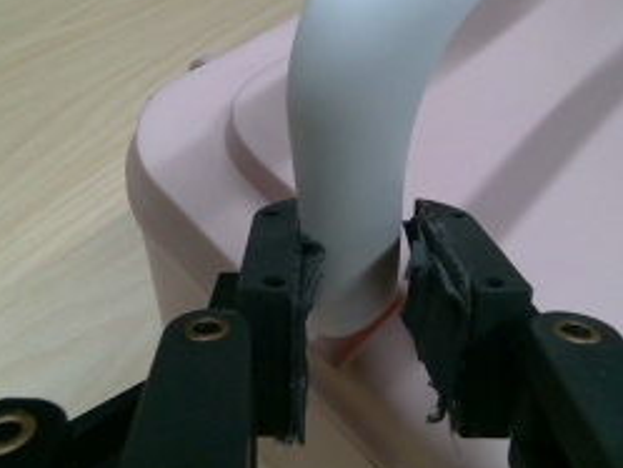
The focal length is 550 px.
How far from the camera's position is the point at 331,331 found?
4.16 inches

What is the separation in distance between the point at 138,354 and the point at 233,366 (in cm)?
20.3

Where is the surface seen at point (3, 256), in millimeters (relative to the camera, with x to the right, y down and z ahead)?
(-148, 11, 262)

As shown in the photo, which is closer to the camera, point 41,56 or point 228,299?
point 228,299

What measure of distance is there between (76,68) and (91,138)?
5.6 cm

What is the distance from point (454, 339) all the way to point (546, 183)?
9.3 cm

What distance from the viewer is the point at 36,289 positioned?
25.7 centimetres

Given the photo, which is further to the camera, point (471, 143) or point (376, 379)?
point (471, 143)

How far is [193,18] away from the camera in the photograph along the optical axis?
1.211 feet

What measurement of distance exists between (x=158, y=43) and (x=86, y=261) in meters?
0.161

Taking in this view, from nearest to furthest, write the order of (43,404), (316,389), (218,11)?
(43,404), (316,389), (218,11)

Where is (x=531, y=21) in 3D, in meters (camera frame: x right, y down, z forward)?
(0.077, -0.075, 0.188)

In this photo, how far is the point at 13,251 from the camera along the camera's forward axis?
26.4 cm

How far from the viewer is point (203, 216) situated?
128 millimetres

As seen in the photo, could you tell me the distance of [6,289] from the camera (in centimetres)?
25.5

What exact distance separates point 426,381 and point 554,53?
5.27 inches

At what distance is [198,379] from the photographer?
2.46 inches

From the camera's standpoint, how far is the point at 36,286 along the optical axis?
25.8 centimetres

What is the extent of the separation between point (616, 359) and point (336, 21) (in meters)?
0.055

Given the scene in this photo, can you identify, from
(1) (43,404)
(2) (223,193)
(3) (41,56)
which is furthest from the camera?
(3) (41,56)

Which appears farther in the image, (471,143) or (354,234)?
(471,143)

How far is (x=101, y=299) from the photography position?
260mm

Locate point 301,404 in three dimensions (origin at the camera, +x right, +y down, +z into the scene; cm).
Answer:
(-0.2, 2.5, 8.2)
